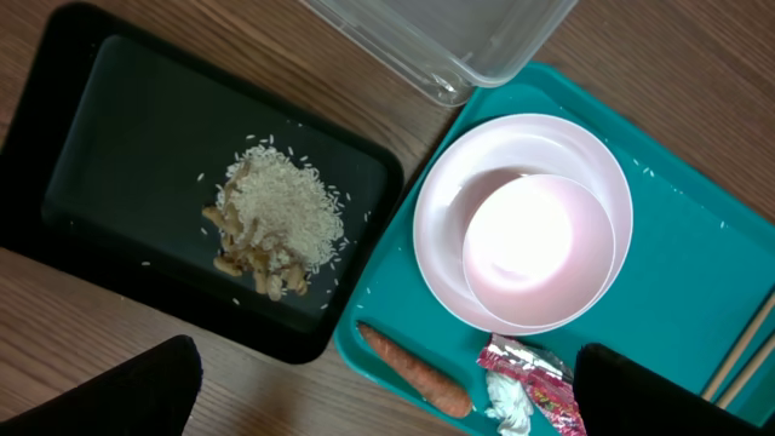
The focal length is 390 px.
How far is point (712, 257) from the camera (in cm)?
36.4
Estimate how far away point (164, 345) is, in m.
0.084
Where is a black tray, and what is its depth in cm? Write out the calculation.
Location: (136, 119)
Endpoints: (138, 300), (237, 79)
Size in pixels = sqrt((237 - 138)**2 + (300 - 79)**2) = 242 px
True size ~ 18.9 cm
Depth = focal length * true size / size in pixels = 390 * 18.9 / 242 = 30.5 cm
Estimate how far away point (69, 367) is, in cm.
34.4
